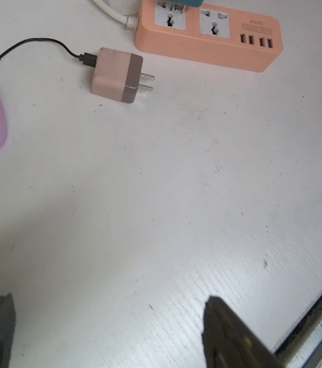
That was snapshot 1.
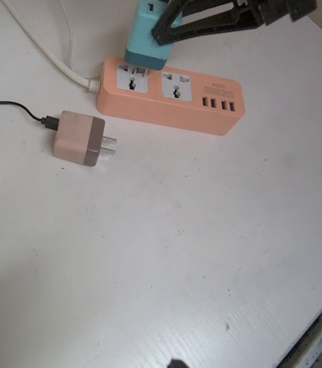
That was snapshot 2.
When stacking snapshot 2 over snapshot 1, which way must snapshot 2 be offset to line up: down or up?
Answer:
up
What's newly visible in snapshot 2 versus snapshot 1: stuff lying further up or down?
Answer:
up
